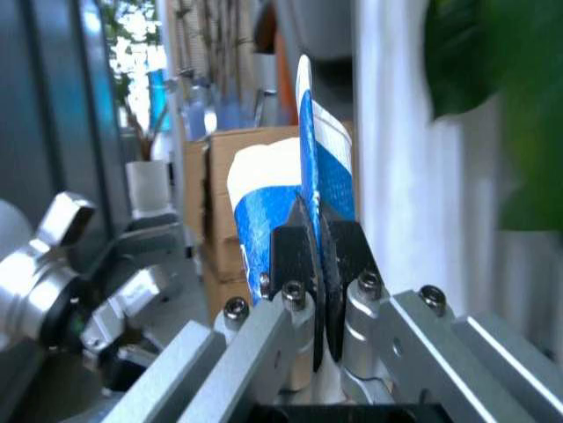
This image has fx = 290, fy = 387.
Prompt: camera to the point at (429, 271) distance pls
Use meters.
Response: 0.513

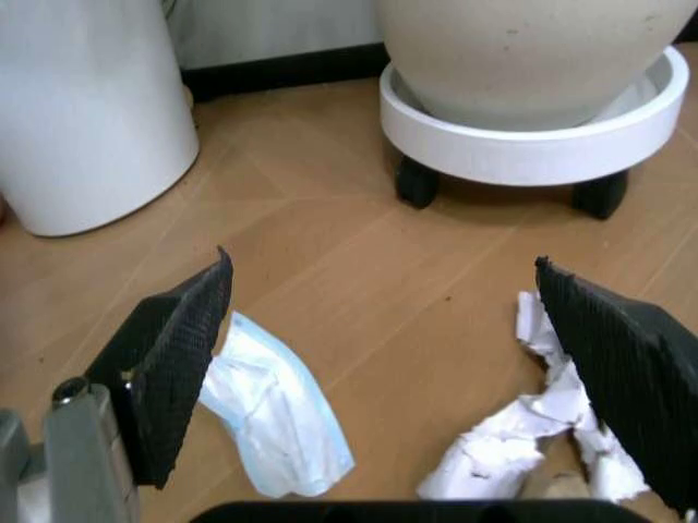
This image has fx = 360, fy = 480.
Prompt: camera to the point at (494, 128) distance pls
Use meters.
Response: 0.427

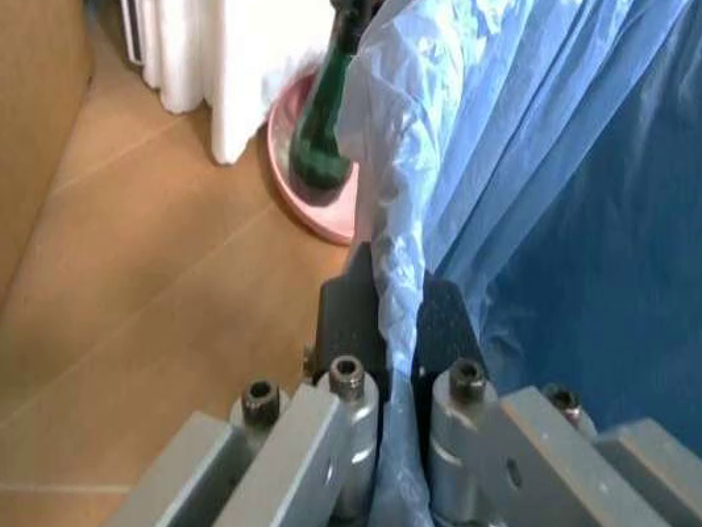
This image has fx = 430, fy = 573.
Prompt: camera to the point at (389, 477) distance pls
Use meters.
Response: 0.095

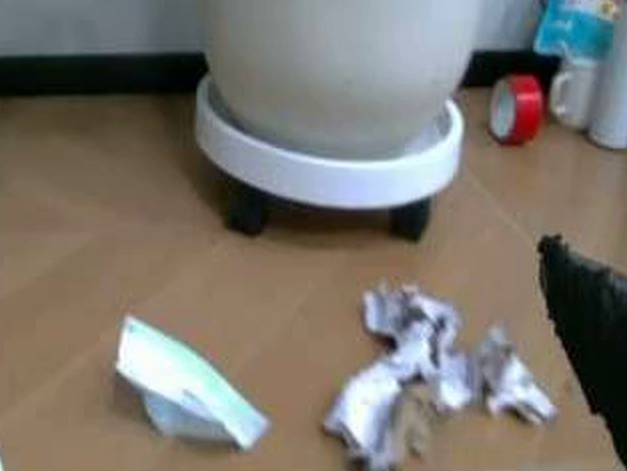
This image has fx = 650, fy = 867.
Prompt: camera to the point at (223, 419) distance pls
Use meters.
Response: 0.634

